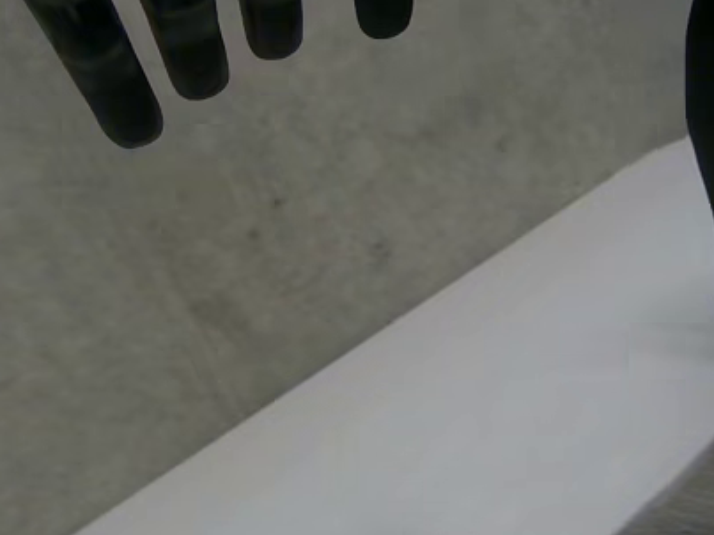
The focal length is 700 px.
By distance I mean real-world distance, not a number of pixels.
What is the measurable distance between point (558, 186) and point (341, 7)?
333 mm

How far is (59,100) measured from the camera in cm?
61.9

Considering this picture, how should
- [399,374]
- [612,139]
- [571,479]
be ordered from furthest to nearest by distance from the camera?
[612,139], [399,374], [571,479]

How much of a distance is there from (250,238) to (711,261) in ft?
1.35

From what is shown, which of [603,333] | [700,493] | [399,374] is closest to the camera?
[700,493]

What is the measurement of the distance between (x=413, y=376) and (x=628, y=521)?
0.929 ft

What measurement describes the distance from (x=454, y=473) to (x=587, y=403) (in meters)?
0.09

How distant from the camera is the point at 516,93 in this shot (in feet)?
2.69

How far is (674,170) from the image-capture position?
757 millimetres

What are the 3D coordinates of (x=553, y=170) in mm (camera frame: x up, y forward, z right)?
(118, 842, 241)

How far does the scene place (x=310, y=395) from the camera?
646 mm

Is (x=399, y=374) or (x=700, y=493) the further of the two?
(x=399, y=374)

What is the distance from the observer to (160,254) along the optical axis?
0.65 meters

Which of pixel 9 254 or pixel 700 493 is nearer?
pixel 700 493

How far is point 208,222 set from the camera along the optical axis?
669 millimetres

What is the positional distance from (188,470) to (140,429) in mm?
61

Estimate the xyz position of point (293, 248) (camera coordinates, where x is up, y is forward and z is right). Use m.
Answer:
(0.018, 0.703, -0.063)

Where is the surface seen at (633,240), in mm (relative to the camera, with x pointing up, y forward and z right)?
(24, 604, 245)

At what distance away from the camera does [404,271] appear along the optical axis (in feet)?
2.47

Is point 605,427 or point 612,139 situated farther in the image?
point 612,139

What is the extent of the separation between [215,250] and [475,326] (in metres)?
0.26

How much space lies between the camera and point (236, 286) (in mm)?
679

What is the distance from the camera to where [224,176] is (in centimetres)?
67.6
